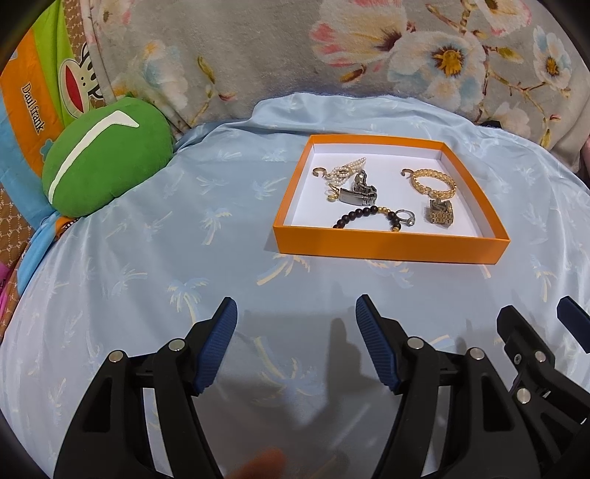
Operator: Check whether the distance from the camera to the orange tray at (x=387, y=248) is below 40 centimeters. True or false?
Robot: true
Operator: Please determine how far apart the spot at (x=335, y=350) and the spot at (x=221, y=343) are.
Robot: 7.4 centimeters
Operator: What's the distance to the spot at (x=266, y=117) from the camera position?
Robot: 36.5 centimeters
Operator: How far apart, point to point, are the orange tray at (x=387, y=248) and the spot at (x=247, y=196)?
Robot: 17.2 centimeters
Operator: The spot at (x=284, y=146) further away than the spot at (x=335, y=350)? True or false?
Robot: true
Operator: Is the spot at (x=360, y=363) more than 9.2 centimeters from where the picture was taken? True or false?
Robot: true
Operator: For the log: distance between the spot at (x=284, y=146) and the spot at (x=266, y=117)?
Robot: 7.8 centimeters
